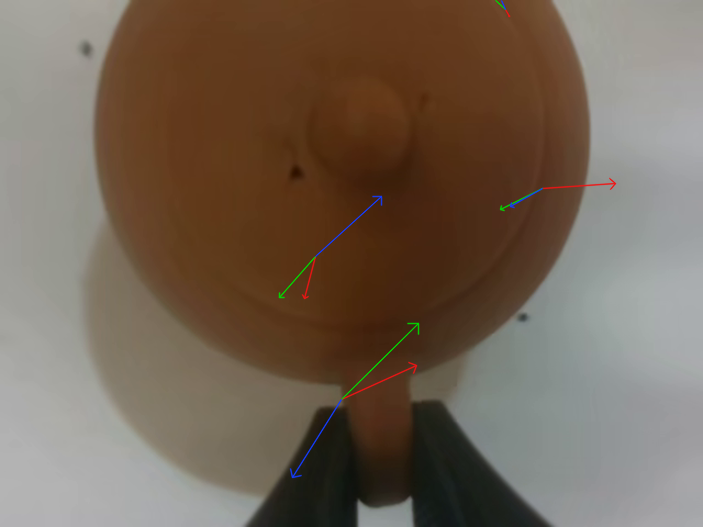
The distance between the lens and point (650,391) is 227 mm.
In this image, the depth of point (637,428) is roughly 229 mm.
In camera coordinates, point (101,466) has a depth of 201 mm.
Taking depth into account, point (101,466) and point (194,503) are 31 mm apart.
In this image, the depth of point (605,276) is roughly 215 mm.
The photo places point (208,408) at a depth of 199 mm.
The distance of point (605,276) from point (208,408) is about 132 mm.
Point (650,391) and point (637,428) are 14 mm apart.
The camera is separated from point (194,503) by 209 mm.
